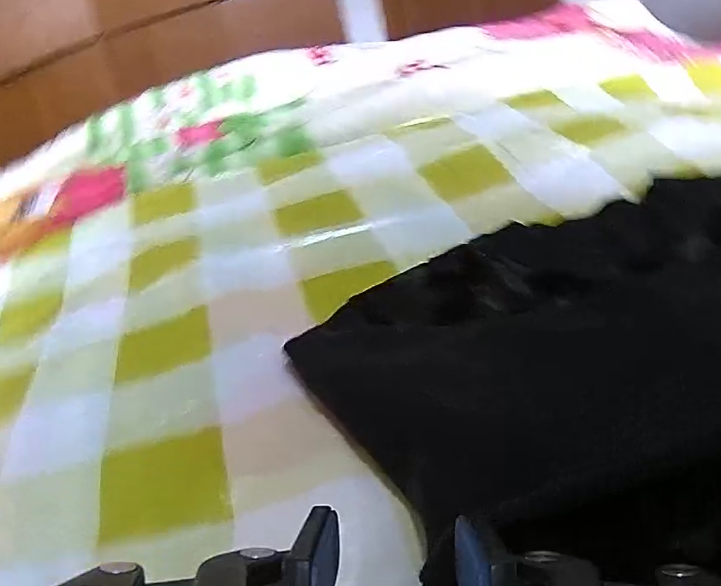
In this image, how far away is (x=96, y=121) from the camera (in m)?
0.908

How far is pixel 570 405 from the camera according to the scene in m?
0.205

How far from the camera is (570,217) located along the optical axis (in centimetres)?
39.0

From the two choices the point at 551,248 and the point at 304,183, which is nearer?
the point at 551,248

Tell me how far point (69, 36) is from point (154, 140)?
155.6 centimetres

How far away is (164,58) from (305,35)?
1.662ft

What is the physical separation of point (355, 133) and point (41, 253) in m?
0.296

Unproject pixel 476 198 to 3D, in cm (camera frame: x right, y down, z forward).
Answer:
(7.9, -6.6, 43.4)

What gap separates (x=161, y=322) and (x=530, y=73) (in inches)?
17.81

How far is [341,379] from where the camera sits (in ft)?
0.855

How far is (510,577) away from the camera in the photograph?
0.099 meters

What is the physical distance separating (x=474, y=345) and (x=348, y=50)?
1008 mm

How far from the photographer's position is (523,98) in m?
0.568

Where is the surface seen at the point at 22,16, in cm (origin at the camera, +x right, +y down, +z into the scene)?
(-117.9, -100.5, 186.8)

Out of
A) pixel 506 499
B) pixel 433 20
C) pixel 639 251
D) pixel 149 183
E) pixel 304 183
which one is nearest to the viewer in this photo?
pixel 506 499

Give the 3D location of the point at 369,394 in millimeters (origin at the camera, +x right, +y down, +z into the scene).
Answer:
(4, 39, 245)

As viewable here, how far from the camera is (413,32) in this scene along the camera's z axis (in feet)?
9.104

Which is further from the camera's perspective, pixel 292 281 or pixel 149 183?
pixel 149 183

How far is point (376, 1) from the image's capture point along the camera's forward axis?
8.769ft

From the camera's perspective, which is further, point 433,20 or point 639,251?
point 433,20

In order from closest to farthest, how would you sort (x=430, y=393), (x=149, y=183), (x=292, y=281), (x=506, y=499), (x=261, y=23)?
1. (x=506, y=499)
2. (x=430, y=393)
3. (x=292, y=281)
4. (x=149, y=183)
5. (x=261, y=23)

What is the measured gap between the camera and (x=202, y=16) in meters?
2.050

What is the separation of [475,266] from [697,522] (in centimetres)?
19.4
